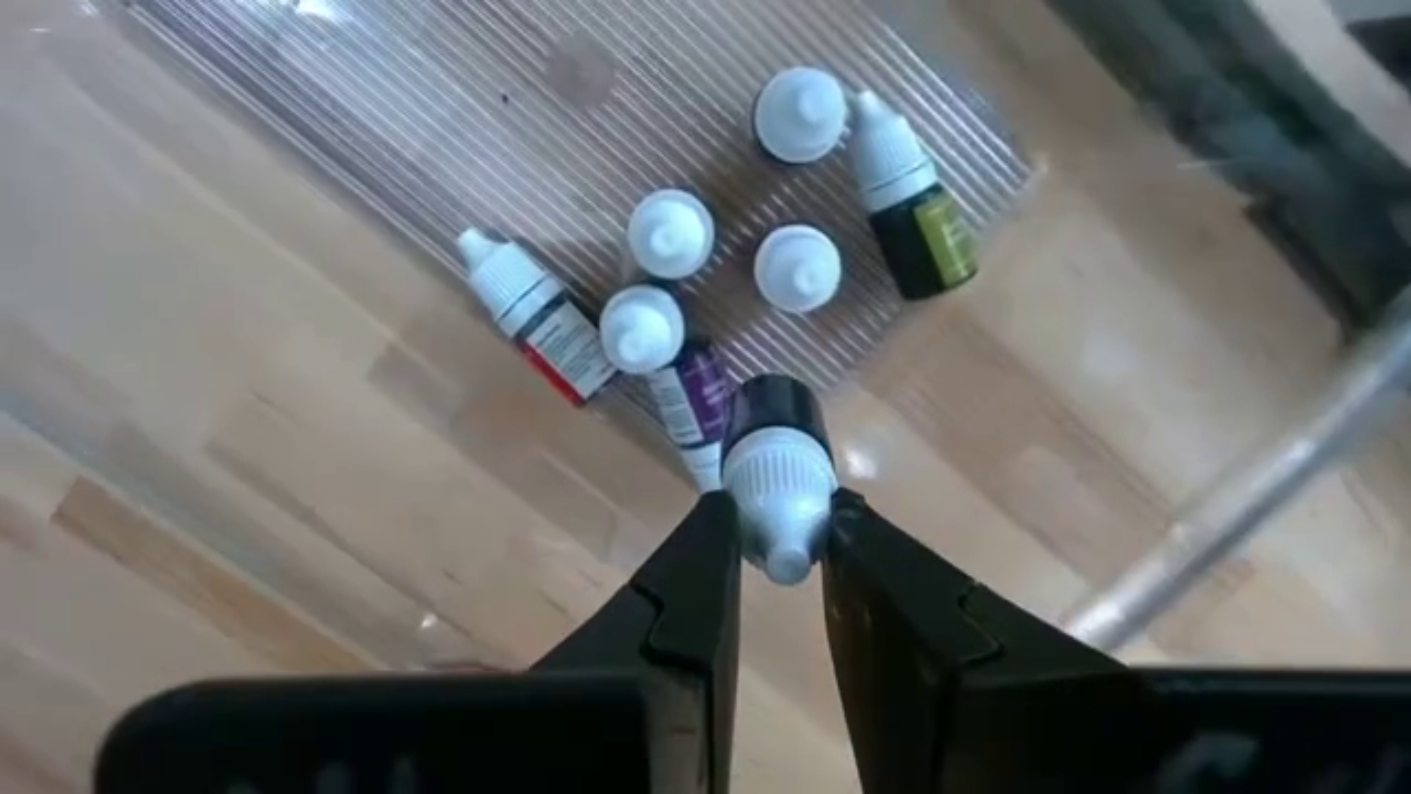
Width of the tiny bottle at column 673, row 223 greater than 0.3 inches? (yes/no) Answer: yes
Any idea how wide the small bottle at column 541, row 320 is? Use a full sentence. Answer: The estimated width of the small bottle at column 541, row 320 is 0.7 inches.
How do the small bottle at column 541, row 320 and the pale round cap at column 801, row 106 compare, which is closer to the camera? Use a full sentence. Answer: Between the small bottle at column 541, row 320 and the pale round cap at column 801, row 106, the one that comes first in depth is the pale round cap.
How wide does the pale round cap at column 801, row 106 measure? Use a full sentence. Answer: The real-world width of the pale round cap at column 801, row 106 is close to 0.7 inches.
I'd like the real length of the small bottle at column 541, row 320, please. Use a full sentence. Answer: Based on the photo, the length of the small bottle at column 541, row 320 is estimated at 2.0 inches.
Estimate how far from the lens the tiny bottle at column 673, row 223 is. Use a full sentence. Answer: Looking through the camera, the tiny bottle at column 673, row 223 is about 5.7 inches away.
